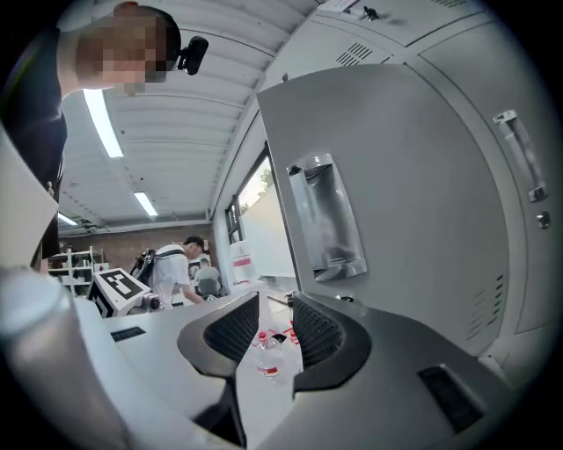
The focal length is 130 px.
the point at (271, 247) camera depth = 1.88 m
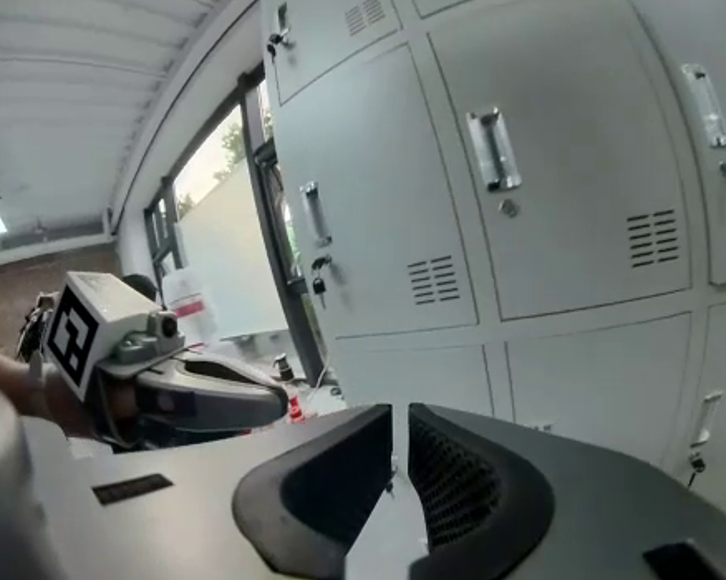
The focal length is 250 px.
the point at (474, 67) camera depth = 0.23 m
